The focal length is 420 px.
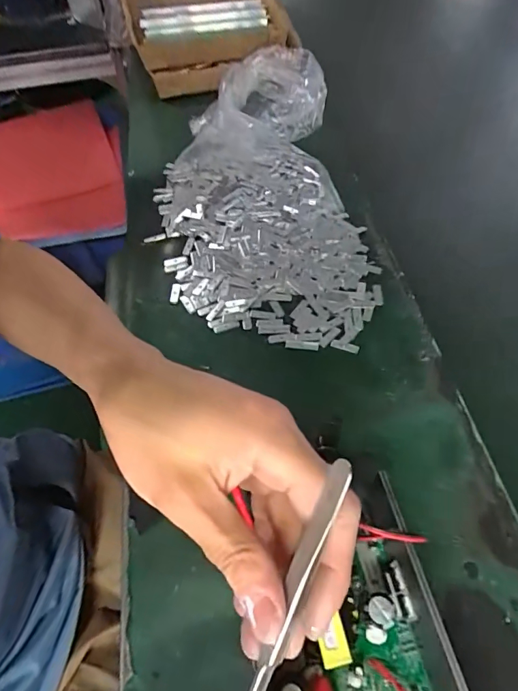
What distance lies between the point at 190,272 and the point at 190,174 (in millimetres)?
157

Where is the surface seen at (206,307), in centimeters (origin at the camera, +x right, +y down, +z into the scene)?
(-5.2, -3.8, 42.0)

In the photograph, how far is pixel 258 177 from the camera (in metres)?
0.504

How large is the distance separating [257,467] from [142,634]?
0.194 m

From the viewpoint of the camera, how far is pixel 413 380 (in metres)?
0.365

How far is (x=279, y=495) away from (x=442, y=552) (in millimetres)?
173

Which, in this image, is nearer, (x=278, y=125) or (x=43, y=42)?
(x=278, y=125)

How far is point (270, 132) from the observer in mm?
535

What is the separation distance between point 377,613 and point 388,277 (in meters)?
0.296

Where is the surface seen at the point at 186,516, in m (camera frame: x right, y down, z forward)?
(-0.029, 0.069, 0.169)

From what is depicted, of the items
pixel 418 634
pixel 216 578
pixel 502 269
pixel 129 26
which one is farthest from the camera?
pixel 502 269

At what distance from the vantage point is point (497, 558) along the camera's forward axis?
28.6 centimetres

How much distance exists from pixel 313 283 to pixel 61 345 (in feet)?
0.866

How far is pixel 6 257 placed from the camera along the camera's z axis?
1.003 ft

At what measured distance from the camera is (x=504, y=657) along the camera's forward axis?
0.854 feet

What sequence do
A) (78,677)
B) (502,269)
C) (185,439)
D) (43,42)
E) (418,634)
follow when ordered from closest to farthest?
(185,439) < (418,634) < (78,677) < (43,42) < (502,269)

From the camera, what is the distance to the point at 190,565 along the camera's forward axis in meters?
0.297

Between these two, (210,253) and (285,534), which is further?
(210,253)

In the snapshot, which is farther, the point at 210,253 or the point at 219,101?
the point at 219,101

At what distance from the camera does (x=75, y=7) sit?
0.718 meters

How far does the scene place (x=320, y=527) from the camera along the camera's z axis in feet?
0.520

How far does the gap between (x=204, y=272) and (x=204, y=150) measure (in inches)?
8.21

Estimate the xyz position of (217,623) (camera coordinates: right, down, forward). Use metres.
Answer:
(-0.027, 0.178, 0.270)
